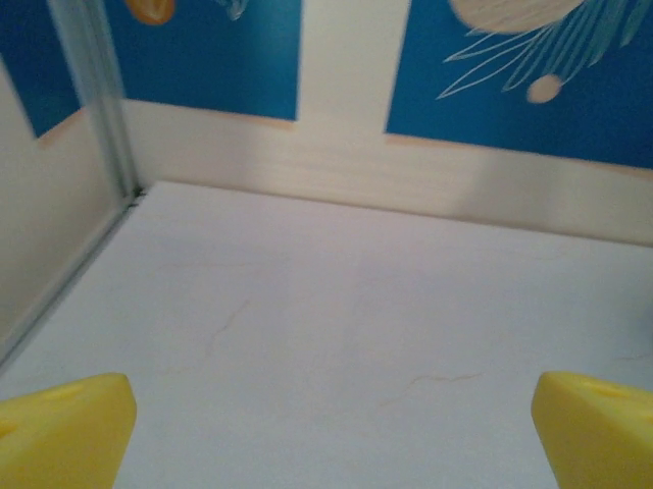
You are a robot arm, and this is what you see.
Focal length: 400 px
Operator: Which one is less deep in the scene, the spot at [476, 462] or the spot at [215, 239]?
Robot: the spot at [476, 462]
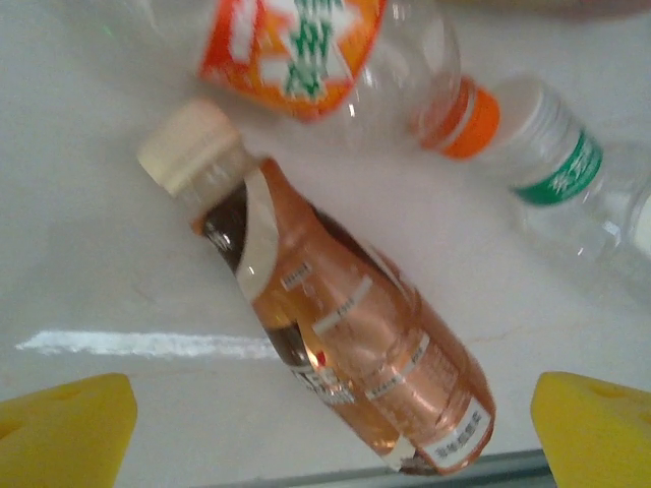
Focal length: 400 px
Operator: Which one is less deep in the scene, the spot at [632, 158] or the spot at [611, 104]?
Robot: the spot at [632, 158]
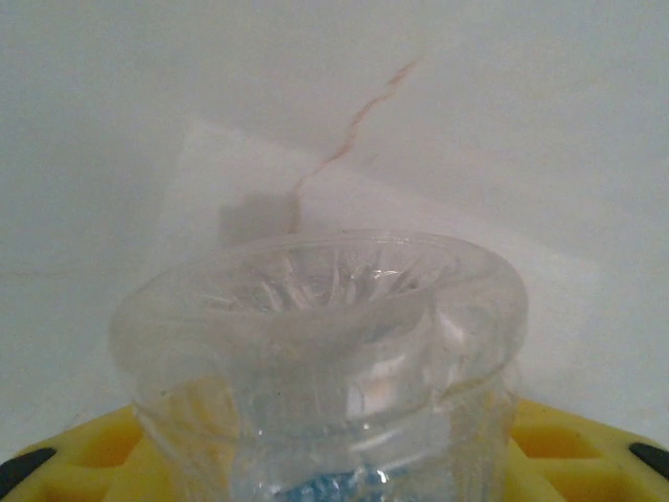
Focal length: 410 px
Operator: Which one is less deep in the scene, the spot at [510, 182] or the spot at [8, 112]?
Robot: the spot at [8, 112]
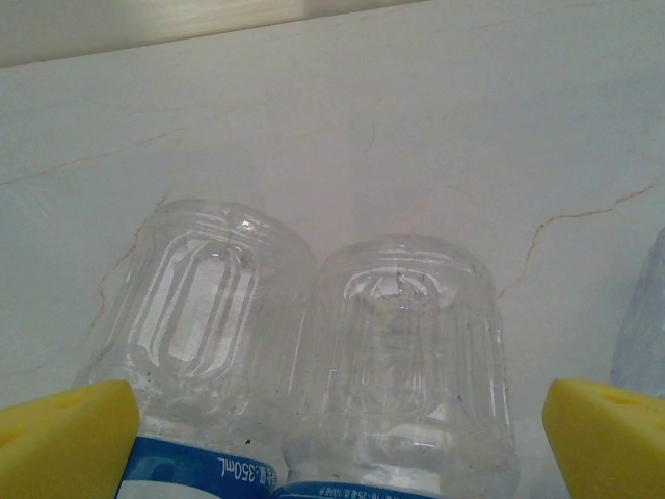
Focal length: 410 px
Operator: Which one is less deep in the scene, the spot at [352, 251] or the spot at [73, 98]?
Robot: the spot at [352, 251]
